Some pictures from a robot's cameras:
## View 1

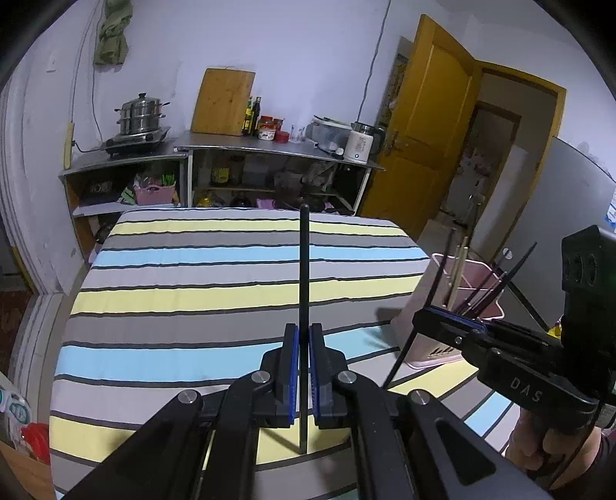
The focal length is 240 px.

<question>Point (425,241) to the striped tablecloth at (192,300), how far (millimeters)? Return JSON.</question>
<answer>{"value_mm": 2618}</answer>
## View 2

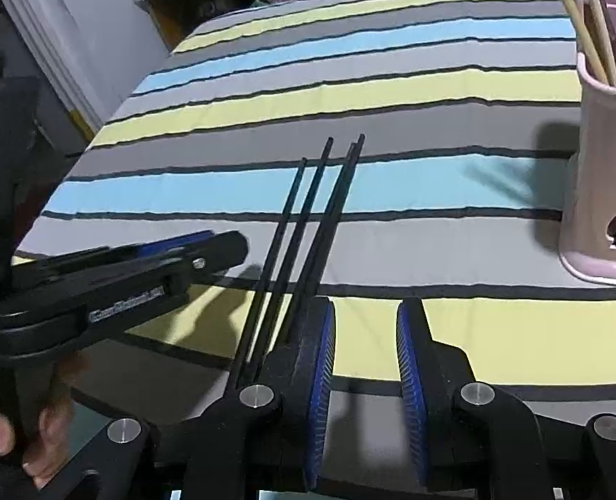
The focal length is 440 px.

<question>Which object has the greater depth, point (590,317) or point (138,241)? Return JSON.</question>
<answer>{"value": "point (138,241)"}</answer>
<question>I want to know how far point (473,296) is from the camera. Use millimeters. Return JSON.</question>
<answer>{"value_mm": 205}</answer>
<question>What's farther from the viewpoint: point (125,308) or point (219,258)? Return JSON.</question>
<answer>{"value": "point (219,258)"}</answer>
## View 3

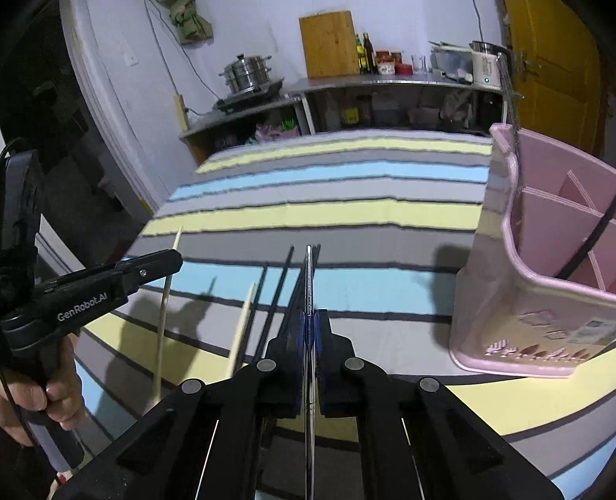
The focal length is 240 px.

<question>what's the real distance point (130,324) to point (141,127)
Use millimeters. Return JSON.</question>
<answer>{"value_mm": 1160}</answer>
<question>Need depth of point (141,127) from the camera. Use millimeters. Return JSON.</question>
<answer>{"value_mm": 894}</answer>
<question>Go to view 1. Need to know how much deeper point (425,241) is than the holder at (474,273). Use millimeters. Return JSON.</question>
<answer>{"value_mm": 2092}</answer>
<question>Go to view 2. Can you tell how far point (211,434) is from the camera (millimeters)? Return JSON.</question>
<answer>{"value_mm": 73}</answer>
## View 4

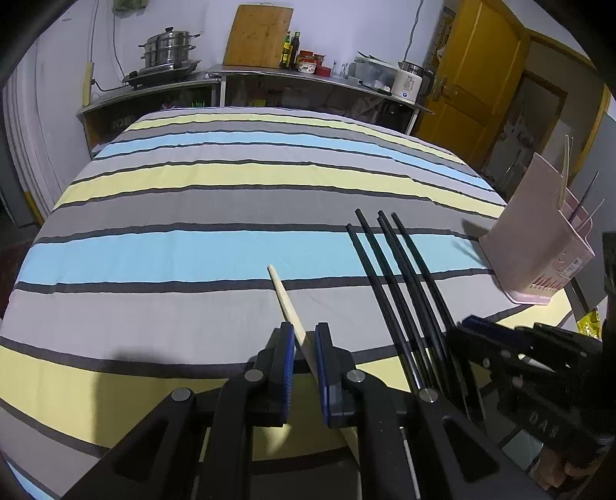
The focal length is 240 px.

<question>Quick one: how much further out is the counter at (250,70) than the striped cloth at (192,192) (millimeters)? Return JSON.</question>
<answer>{"value_mm": 543}</answer>
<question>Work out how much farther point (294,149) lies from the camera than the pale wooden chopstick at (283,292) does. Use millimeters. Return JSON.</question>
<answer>{"value_mm": 125}</answer>
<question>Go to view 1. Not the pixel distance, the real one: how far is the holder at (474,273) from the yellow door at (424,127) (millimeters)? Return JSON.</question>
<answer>{"value_mm": 1493}</answer>
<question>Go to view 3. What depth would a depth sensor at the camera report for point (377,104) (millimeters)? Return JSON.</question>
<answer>{"value_mm": 1179}</answer>
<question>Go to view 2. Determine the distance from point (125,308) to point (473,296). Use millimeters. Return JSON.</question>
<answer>{"value_mm": 158}</answer>
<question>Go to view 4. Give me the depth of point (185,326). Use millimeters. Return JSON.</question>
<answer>{"value_mm": 117}</answer>
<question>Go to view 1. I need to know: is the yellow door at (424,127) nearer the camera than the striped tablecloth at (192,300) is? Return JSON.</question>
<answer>{"value": false}</answer>
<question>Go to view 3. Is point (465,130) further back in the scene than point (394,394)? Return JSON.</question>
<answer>{"value": true}</answer>
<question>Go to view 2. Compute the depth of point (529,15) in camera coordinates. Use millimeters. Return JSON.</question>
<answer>{"value_mm": 348}</answer>
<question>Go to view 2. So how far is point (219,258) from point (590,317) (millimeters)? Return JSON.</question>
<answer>{"value_mm": 187}</answer>
